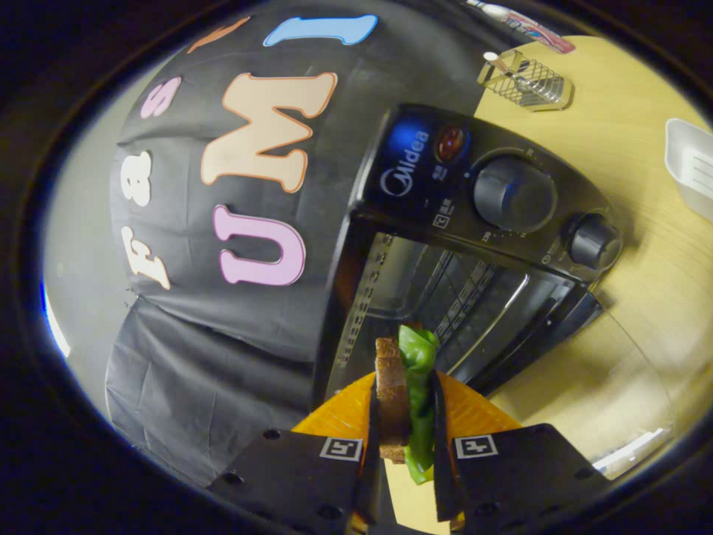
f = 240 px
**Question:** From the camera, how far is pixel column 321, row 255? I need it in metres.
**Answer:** 0.793

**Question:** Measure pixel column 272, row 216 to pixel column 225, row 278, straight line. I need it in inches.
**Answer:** 14.3

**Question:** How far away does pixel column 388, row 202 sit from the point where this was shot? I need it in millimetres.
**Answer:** 106

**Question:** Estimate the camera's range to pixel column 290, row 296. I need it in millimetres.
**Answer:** 886

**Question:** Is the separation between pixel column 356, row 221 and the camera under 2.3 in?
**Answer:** no

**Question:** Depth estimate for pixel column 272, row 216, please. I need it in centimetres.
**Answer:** 70.9

